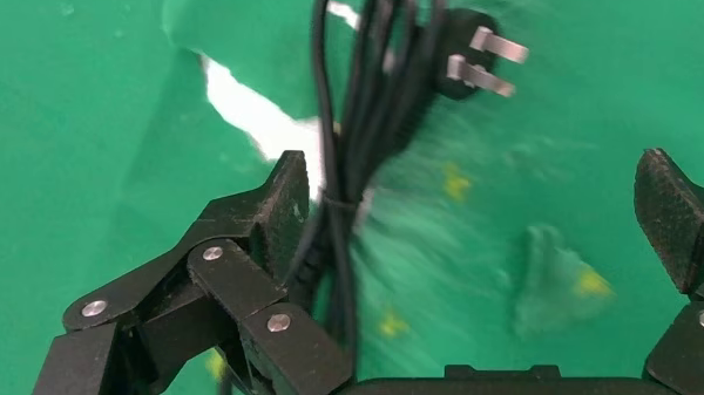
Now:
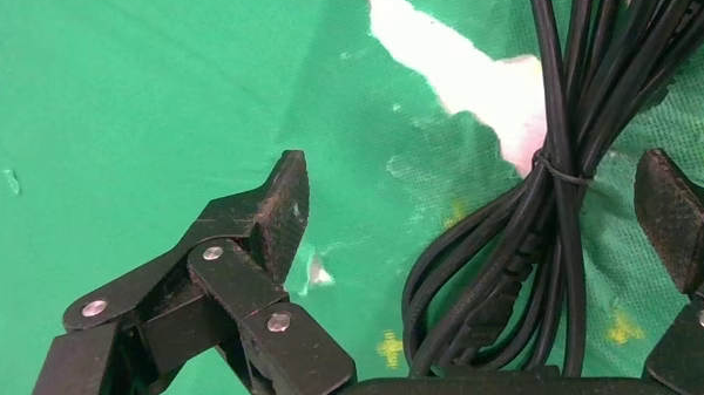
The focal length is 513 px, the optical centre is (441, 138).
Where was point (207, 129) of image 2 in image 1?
[62, 179]
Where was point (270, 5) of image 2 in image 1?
[124, 76]
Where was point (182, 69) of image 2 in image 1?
[43, 128]
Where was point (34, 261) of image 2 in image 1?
out of view
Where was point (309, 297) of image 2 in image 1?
hidden
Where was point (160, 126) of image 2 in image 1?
[17, 177]
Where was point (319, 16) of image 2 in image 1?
[164, 86]
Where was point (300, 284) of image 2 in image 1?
hidden
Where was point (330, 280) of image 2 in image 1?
hidden
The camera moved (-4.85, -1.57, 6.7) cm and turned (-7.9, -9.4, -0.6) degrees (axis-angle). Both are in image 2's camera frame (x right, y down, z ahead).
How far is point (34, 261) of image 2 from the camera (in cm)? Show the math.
Match in image 1: out of view, so can't triangulate
Depth ≈ 29.7 cm
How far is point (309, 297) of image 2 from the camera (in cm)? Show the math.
Match in image 1: hidden, so can't triangulate
Depth ≈ 23.4 cm
